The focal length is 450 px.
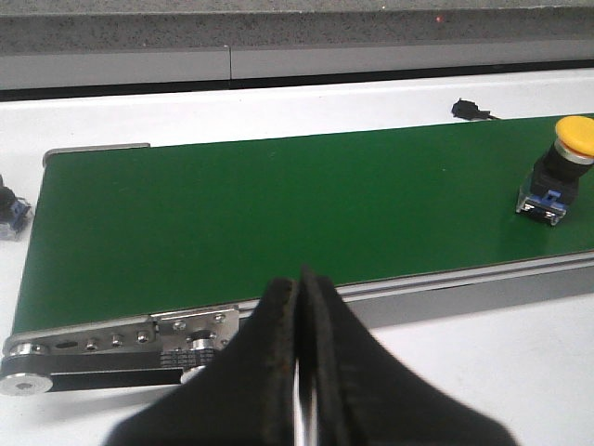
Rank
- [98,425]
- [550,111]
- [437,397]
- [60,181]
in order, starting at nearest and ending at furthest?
1. [437,397]
2. [98,425]
3. [60,181]
4. [550,111]

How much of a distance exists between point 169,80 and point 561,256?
0.431m

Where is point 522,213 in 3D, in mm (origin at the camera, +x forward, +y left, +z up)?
(347, -170, -8)

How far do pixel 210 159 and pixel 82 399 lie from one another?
190 mm

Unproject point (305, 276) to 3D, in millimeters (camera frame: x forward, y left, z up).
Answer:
(118, -2, -19)

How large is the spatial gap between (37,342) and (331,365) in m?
0.243

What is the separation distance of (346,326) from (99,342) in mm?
226

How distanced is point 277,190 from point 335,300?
0.250 meters

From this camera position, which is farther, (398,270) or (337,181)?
(337,181)

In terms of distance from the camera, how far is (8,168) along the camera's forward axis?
431 millimetres

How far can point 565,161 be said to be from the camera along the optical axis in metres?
0.316

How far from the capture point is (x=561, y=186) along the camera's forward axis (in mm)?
325

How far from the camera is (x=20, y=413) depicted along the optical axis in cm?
29.4

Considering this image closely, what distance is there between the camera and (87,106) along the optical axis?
19.63 inches

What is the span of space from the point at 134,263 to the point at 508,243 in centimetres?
25.9

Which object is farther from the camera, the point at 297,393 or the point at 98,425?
the point at 98,425

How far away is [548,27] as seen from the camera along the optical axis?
56.7cm

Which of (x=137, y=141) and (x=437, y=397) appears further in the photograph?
(x=137, y=141)

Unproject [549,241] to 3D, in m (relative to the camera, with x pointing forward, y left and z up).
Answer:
(0.332, -0.182, -0.028)

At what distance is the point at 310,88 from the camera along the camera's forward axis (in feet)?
1.831

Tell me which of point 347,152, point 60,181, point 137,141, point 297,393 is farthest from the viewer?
point 137,141

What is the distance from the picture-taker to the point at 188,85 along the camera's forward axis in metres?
0.537

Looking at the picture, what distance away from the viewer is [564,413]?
320mm
